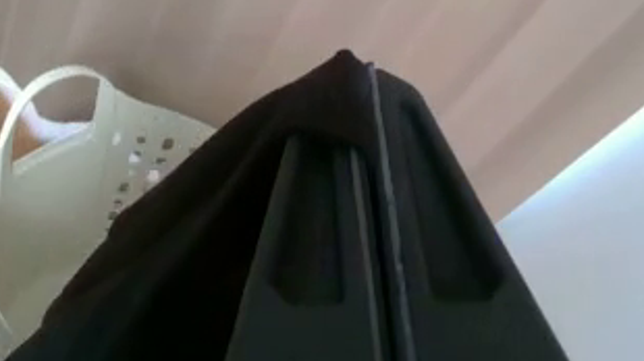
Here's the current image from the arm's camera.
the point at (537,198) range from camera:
111 cm
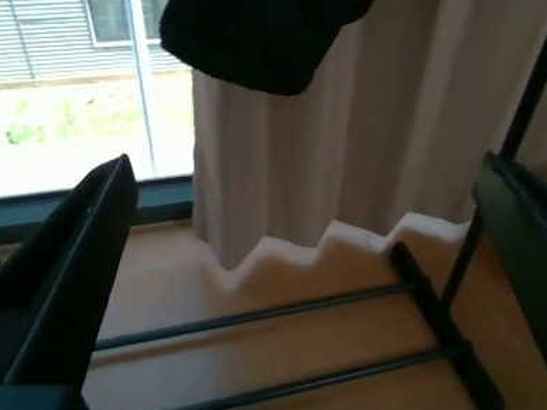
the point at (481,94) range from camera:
92 cm
